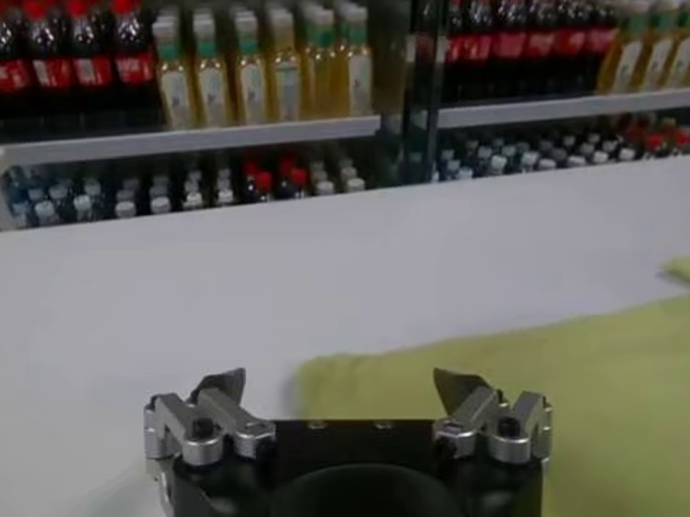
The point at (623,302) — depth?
The camera sees the point at (623,302) at a depth of 349mm.
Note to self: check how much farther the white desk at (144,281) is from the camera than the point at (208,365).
The camera's distance to the white desk at (144,281) is greater than its distance to the point at (208,365) by 70mm.
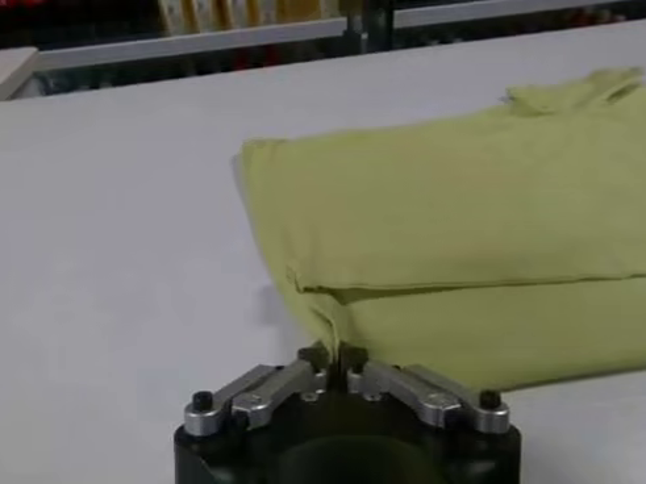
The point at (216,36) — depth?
The camera sees the point at (216,36) at a depth of 1006mm.
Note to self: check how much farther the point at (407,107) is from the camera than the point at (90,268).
The camera's distance to the point at (407,107) is greater than its distance to the point at (90,268) by 187mm.
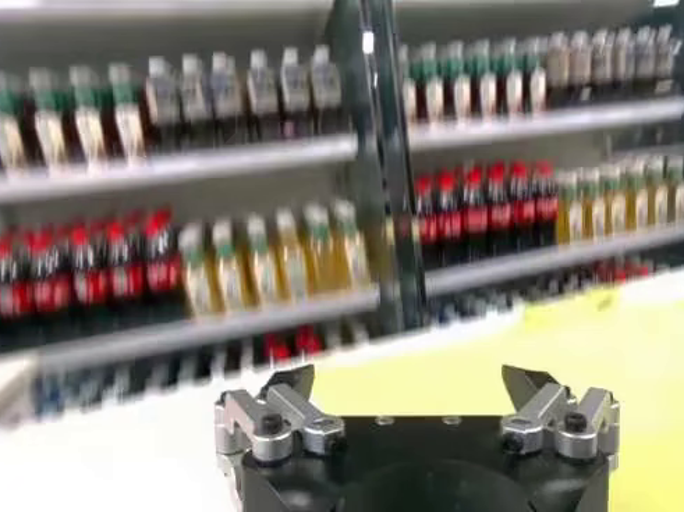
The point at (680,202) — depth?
The camera sees the point at (680,202) at a depth of 1128mm.
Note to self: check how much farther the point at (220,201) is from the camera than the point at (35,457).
The camera's distance to the point at (220,201) is greater than its distance to the point at (35,457) by 653mm.
